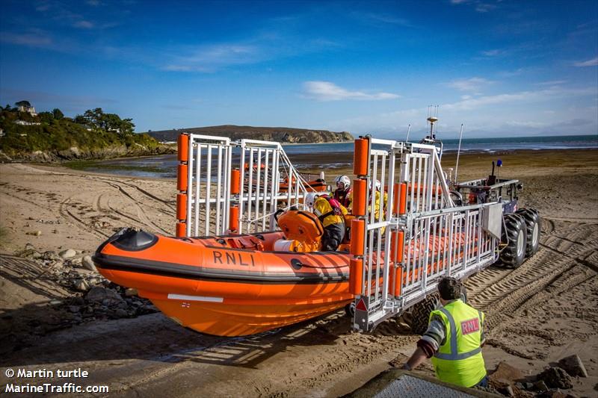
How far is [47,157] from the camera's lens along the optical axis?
112 ft

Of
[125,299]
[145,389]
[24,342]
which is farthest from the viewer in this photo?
[125,299]

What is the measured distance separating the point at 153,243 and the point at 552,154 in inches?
1610

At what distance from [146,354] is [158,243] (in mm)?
1305

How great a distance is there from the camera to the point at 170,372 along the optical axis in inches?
152

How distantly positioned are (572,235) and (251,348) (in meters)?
8.57

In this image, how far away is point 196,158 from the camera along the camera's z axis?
5445 mm

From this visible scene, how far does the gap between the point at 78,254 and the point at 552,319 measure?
700 centimetres

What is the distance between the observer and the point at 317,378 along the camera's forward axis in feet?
12.6

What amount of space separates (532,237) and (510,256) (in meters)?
1.24

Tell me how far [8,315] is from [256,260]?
2993 mm

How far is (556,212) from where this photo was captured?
40.9ft

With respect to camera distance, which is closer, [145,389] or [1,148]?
[145,389]

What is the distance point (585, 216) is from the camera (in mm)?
11773

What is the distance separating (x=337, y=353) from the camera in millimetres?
4344

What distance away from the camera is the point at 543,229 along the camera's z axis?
10.5 metres

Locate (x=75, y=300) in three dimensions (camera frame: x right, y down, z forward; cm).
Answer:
(-283, 128, 534)

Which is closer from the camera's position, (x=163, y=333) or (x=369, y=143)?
(x=369, y=143)

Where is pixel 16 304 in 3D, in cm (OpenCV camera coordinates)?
(-334, 125, 499)

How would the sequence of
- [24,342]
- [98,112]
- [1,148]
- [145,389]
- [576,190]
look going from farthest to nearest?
[98,112] → [1,148] → [576,190] → [24,342] → [145,389]

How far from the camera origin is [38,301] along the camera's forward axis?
5.16m

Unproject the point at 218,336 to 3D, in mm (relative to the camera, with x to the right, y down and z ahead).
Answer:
(-805, 1378, 4234)

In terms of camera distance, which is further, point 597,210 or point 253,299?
point 597,210
